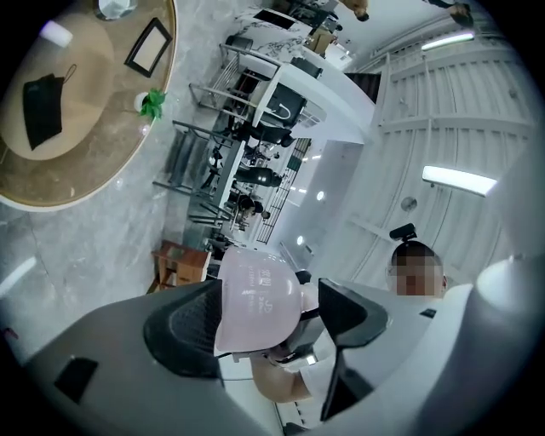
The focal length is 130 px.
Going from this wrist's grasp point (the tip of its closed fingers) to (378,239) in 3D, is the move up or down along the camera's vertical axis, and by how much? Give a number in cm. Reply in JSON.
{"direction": "down", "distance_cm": 25.8}

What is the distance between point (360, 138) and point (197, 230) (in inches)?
153.58

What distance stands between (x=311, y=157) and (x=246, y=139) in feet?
22.68

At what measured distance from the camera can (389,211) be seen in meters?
1.57

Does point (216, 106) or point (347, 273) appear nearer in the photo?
point (216, 106)

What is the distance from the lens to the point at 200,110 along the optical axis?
1224mm

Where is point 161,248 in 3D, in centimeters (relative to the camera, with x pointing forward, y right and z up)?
(151.9, -163.9, -42.7)

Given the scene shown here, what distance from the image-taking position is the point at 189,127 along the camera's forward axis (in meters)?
0.97

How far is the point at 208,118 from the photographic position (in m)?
1.29

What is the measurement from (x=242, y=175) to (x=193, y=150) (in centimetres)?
72.5

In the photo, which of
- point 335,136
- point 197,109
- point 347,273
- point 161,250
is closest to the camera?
point 197,109

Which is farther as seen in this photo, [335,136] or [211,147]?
[335,136]

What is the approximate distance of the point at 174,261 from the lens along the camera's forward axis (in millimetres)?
1448

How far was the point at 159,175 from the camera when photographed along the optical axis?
3.588 ft

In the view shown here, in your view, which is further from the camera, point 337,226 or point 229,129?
point 337,226

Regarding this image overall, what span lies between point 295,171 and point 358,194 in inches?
243.76

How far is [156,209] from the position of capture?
1234mm

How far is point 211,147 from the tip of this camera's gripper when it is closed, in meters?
1.62

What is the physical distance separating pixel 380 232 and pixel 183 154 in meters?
2.64

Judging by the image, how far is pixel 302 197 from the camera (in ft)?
26.71

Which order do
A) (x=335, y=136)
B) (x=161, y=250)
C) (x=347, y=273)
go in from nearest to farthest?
(x=161, y=250)
(x=347, y=273)
(x=335, y=136)

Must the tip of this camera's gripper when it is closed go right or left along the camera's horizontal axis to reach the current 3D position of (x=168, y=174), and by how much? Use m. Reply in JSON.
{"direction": "left", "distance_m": 1.278}

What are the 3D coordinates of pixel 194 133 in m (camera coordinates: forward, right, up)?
(1.171, -0.892, 0.974)

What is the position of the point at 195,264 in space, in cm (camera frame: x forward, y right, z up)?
(156.0, -106.7, -62.1)

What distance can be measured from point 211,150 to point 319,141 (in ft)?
26.44

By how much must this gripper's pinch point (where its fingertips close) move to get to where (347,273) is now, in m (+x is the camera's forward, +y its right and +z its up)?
(1.834, 1.266, -0.886)

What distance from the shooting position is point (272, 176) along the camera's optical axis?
1.88 m
